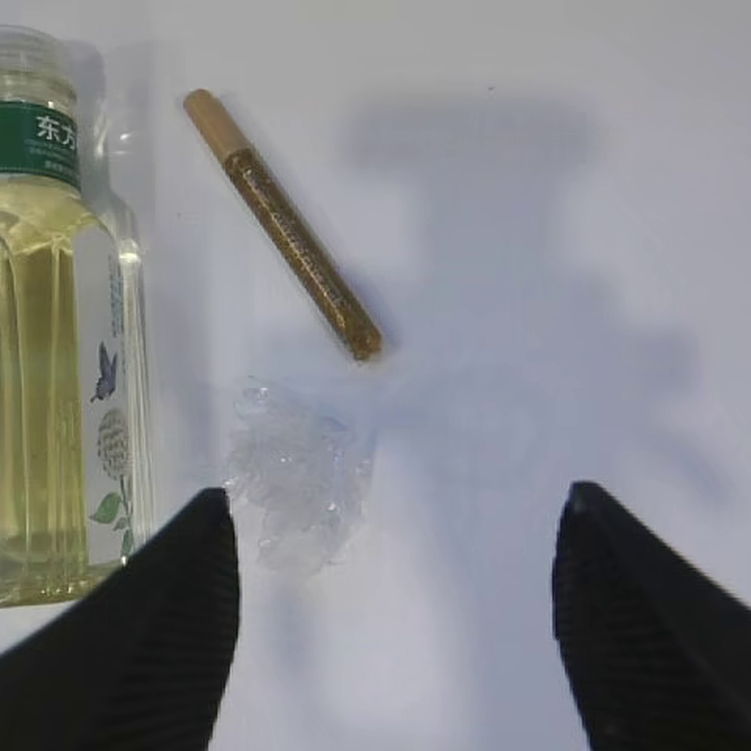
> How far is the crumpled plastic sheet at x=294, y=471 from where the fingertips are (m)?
It's 0.180 meters.
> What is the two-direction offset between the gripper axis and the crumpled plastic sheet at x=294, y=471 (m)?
Go 0.035 meters left and 0.093 meters down.
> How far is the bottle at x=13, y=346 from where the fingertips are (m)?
It's 0.182 meters.
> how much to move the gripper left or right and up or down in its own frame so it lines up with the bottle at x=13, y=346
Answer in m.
It's 0.121 meters left and 0.031 meters down.
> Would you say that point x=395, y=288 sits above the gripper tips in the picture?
Yes.
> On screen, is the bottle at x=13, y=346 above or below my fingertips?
The bottle at x=13, y=346 appears above the fingertips in the image.
